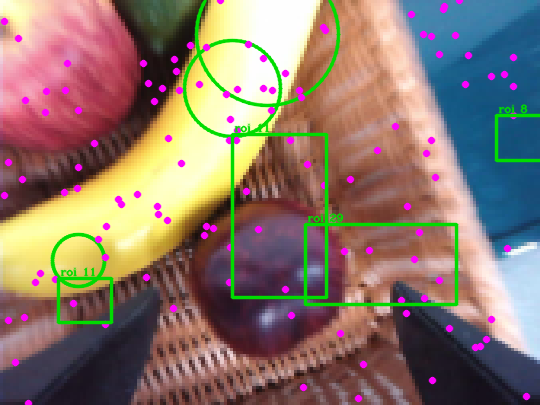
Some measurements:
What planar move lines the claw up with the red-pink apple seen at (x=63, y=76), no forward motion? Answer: 7 cm to the left, 7 cm up.
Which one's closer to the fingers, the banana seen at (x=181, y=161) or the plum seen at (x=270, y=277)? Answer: The plum.
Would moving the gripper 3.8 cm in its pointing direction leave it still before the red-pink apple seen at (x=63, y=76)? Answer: No.
